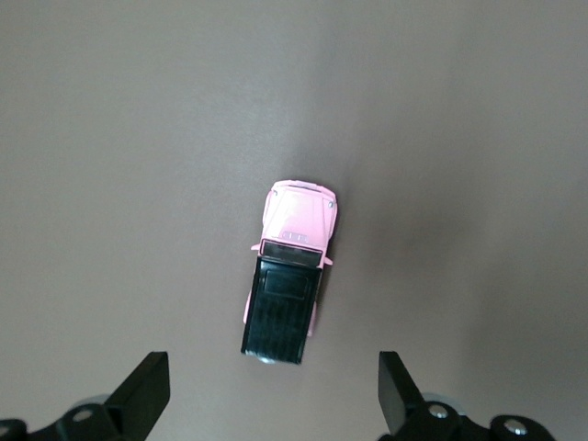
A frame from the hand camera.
Of point (72,167) and the jeep at pixel (287,281), which is a longer way from the camera? point (72,167)
Is point (426,333) less than 0.4 m away from where the picture was taken? Write 1 for yes and 0 for no. 1
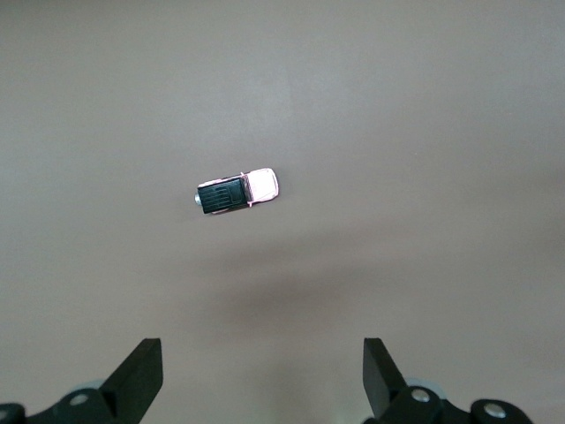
Is the jeep at pixel (237,193) less than 1 m away from where the picture was taken? Write 1 for yes and 0 for no. 1
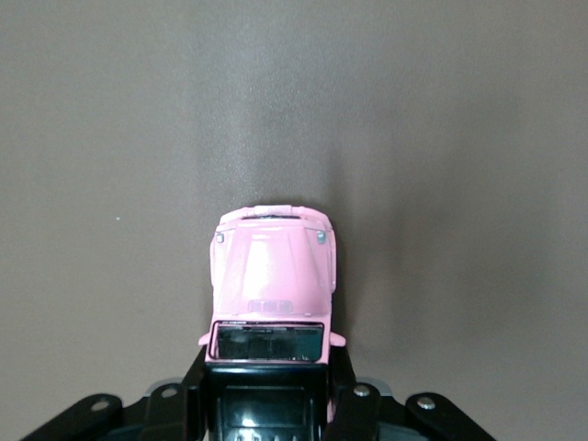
Is the jeep at pixel (272,277) less than 0.1 m away from where the picture was taken? Write 1 for yes and 0 for no. 0
